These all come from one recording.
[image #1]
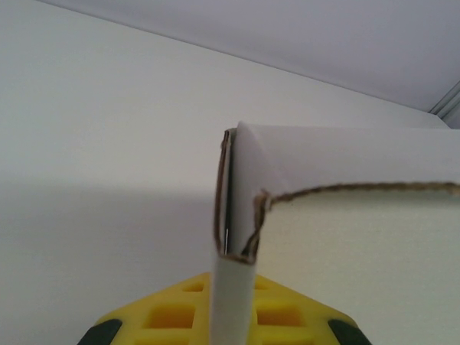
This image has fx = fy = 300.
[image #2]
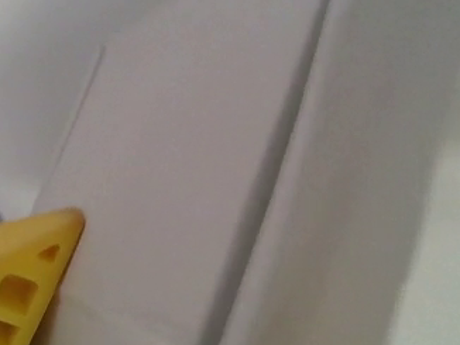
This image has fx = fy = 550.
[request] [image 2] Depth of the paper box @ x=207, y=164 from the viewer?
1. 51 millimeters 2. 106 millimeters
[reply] 2
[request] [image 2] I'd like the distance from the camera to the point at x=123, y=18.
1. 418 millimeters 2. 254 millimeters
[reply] 2
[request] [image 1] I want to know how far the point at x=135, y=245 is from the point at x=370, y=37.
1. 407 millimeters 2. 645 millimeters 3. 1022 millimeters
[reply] 2
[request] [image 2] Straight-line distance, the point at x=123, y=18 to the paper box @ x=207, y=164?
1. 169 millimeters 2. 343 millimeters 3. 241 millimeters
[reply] 1
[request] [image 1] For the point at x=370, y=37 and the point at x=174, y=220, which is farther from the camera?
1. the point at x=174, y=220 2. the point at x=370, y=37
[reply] 2
